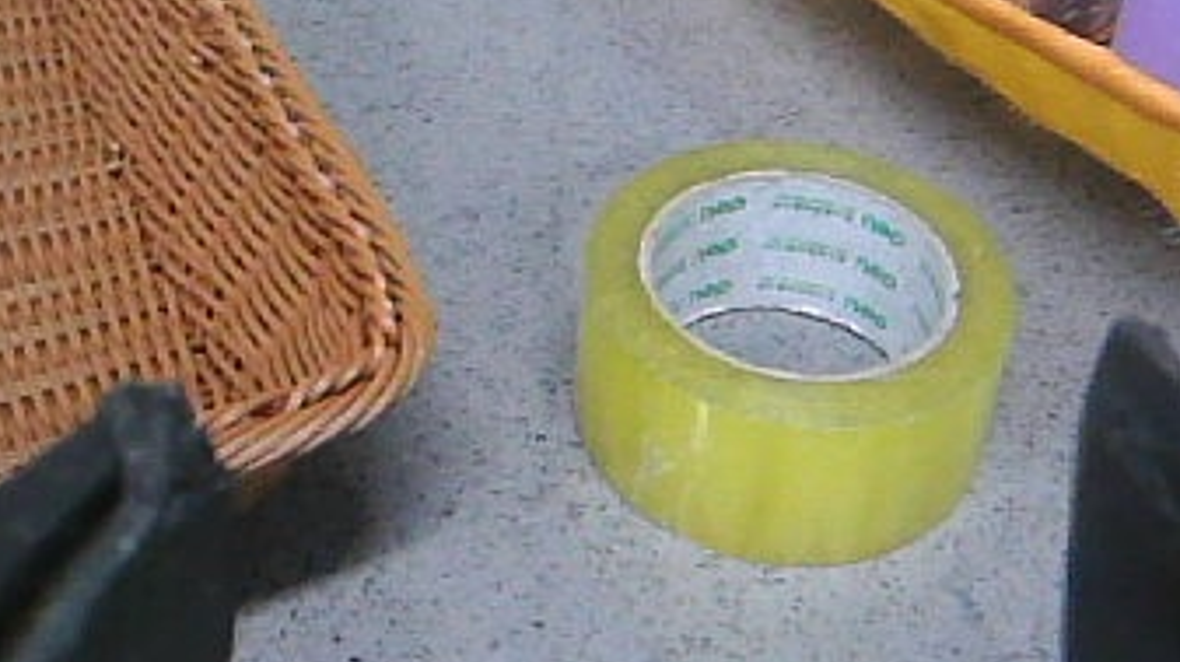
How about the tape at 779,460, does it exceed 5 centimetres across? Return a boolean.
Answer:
True
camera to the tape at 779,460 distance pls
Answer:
I'd say 39.9 centimetres.
